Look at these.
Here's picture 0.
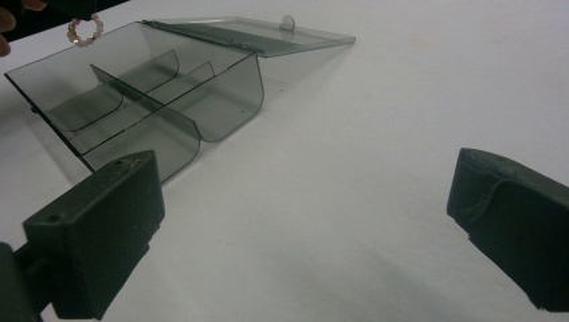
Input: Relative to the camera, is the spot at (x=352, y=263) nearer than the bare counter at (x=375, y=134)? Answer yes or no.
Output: Yes
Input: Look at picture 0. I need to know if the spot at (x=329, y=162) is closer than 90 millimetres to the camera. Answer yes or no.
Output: No
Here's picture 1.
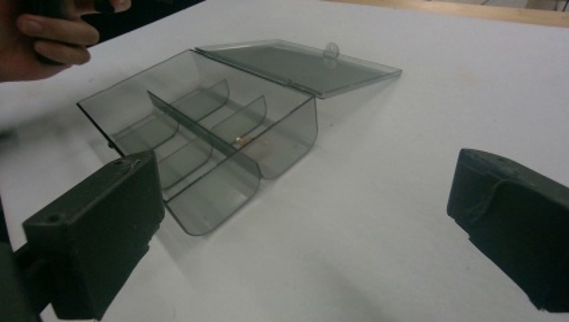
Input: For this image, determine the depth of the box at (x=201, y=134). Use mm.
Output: 247
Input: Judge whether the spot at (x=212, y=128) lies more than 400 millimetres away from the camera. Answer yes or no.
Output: No
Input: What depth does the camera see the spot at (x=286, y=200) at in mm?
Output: 198
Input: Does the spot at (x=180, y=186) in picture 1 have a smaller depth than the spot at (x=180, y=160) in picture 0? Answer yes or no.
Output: No
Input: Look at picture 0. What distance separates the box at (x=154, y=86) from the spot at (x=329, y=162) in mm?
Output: 195
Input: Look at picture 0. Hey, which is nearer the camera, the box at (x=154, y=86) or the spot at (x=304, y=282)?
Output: spot at (x=304, y=282)
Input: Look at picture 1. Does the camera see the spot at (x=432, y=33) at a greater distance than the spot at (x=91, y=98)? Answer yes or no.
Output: Yes
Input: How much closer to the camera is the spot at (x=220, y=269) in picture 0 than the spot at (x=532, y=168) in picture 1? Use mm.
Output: 49
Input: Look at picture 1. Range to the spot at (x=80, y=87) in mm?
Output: 389
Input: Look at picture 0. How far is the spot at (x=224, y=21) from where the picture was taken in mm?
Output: 383
